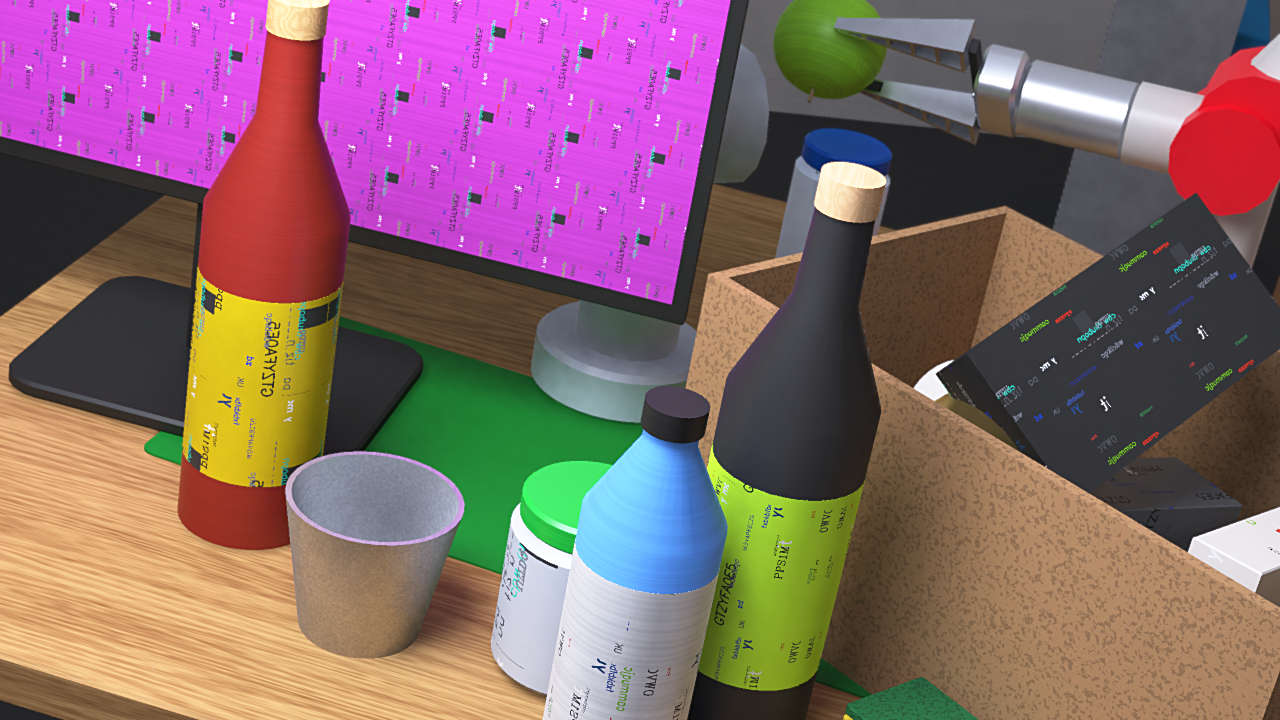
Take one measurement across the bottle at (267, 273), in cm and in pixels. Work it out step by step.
Real size: about 7.4 cm
Edge pixels: (198, 267), (343, 280)
Size in pixels = sqrt((343 - 198)^2 + (280 - 267)^2) = 146 px
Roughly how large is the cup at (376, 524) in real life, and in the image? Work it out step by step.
Real size: about 10.8 cm
Edge pixels: (370, 452), (389, 655)
Size in pixels = sqrt((389 - 370)^2 + (655 - 452)^2) = 204 px
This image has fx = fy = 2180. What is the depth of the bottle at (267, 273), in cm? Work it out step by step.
Depth = focal length * real size / size in pixels = 2180 * 7.4 / 146 = 110.5 cm
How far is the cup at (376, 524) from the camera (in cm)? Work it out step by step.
Depth = focal length * real size / size in pixels = 2180 * 10.8 / 204 = 115.4 cm
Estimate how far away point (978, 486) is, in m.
1.075
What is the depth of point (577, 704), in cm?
102.5
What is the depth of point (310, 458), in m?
1.176
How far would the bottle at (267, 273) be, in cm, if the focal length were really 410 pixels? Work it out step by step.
Depth = focal length * real size / size in pixels = 410 * 7.4 / 146 = 20.8 cm
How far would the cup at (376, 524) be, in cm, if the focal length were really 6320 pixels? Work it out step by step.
Depth = focal length * real size / size in pixels = 6320 * 10.8 / 204 = 334.6 cm
